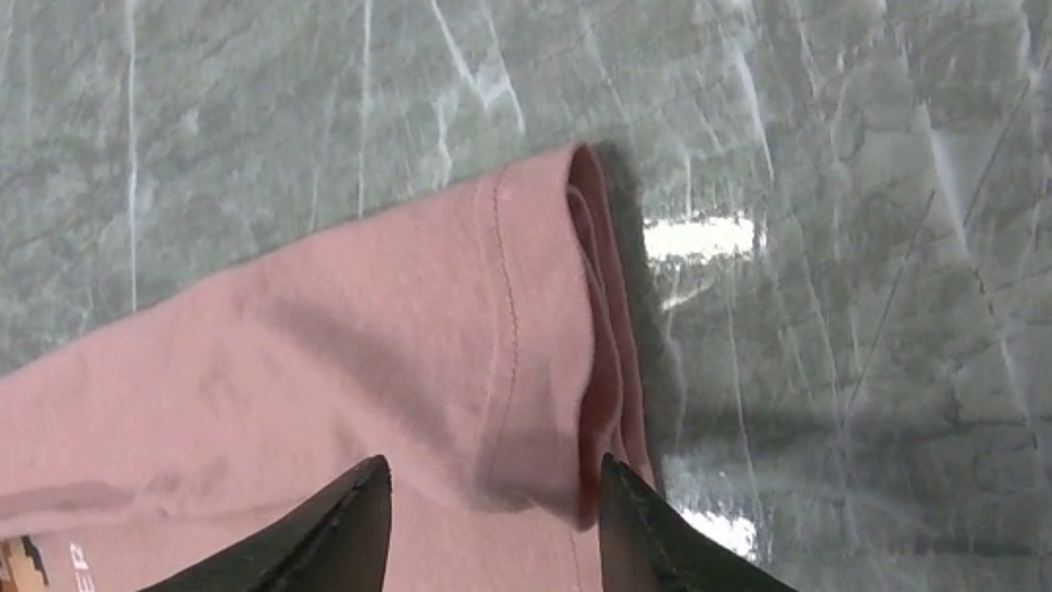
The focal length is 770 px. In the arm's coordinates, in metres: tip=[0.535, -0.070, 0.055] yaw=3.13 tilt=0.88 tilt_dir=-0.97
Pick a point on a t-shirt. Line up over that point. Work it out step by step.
T-shirt: at (369, 365)
Spot straight below the gripper: (535, 457)
Error right in the picture ≈ -0.054 m
Error up in the picture ≈ 0.013 m
Picture right, in the arm's axes = (cos(yaw), sin(yaw)) = (cos(3.13), sin(3.13)) = (-1.000, 0.012)
Picture up, in the arm's axes = (-sin(yaw), cos(yaw)) = (-0.012, -1.000)
Move = error right * picture right + error up * picture up = -0.054 * (-1.000, 0.012) + 0.013 * (-0.012, -1.000) = (0.054, -0.014) m
Target = tip + move = (0.535, -0.070) + (0.054, -0.014) = (0.589, -0.084) m
Distance to move = sqrt(0.054^2 + (-0.014)^2) = 0.056 m
Lined up to begin with (within 0.02 m)? 0.056 >= 0.02, so no
